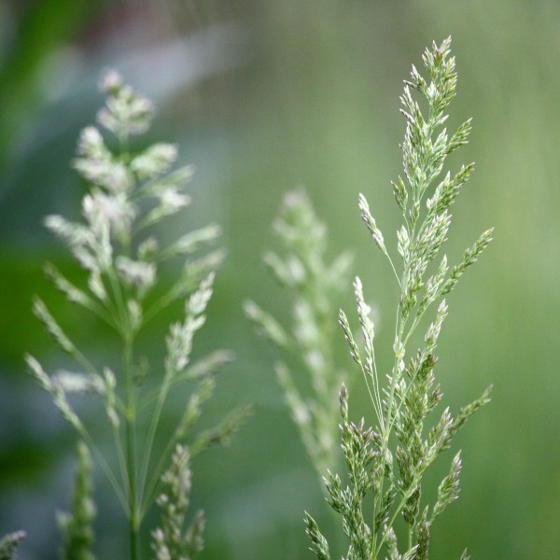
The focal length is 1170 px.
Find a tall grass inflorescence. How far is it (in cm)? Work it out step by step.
Pixel: (410, 374)
Endpoints: (380, 557), (443, 42)
Span in pixels = sqrt((443 - 380)**2 + (557 - 42)**2) = 519 px
Real span ~ 11.2 cm
Distance from the camera = focal length * real span / span in pixels = 1170 * 11.2 / 519 = 25.2 cm
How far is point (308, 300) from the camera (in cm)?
37.6
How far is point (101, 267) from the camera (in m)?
0.30
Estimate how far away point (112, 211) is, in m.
0.30
